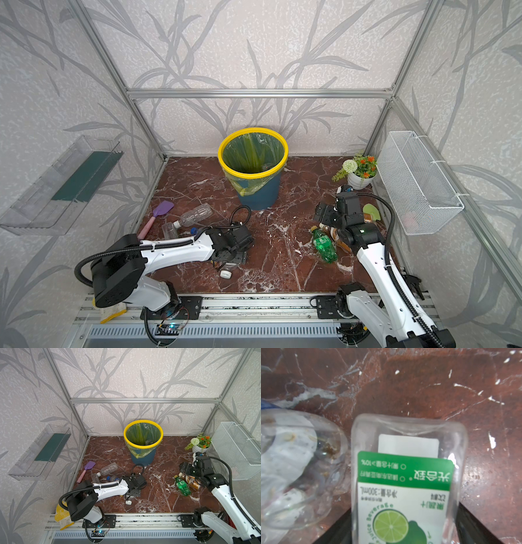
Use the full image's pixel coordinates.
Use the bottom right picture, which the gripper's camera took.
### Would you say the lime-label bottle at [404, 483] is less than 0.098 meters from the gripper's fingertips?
Yep.

